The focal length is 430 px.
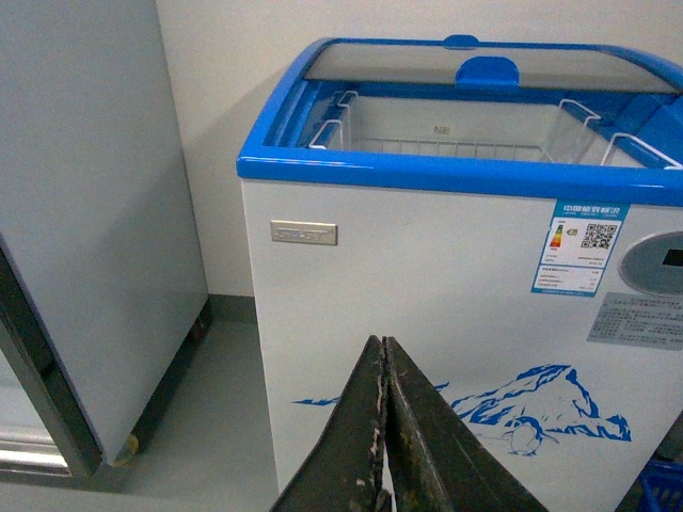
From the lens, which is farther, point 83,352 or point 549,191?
point 83,352

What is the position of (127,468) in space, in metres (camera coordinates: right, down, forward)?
(-0.461, 0.447, 0.911)

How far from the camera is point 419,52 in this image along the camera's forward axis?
2.296 feet

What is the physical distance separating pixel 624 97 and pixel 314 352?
60.2 cm

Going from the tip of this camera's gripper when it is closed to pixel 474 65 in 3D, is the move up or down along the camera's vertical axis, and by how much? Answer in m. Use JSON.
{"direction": "up", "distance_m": 0.279}

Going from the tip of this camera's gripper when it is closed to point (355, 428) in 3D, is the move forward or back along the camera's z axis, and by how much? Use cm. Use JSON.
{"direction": "back", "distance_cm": 3.2}

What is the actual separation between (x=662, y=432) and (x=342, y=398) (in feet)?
2.105

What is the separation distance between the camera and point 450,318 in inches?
18.78

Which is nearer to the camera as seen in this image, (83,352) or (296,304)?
(296,304)

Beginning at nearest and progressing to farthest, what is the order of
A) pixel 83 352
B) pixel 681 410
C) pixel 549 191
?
pixel 549 191 → pixel 681 410 → pixel 83 352

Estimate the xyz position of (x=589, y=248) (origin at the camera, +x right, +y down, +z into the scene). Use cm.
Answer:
(24.2, -1.4, 41.2)

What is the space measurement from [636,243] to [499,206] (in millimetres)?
136

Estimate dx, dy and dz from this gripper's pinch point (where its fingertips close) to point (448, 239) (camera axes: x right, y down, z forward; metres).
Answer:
(0.099, -0.044, 0.327)

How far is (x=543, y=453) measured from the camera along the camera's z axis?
0.582 meters

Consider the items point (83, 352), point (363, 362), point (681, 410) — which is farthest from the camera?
point (83, 352)

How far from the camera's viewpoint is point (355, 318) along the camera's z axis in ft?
1.634

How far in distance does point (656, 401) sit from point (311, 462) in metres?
0.602

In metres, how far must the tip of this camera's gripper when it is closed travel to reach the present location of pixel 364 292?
0.377

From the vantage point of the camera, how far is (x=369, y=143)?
36.12 inches

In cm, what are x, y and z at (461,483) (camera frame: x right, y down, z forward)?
(1.7, 3.2, 6.0)

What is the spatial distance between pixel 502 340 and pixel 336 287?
19.8 cm

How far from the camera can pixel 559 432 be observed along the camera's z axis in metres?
0.554

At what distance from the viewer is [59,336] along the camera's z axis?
0.673 metres

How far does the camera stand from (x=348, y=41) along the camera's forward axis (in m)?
0.819

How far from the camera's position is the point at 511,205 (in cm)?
40.0

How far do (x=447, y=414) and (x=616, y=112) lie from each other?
756 mm
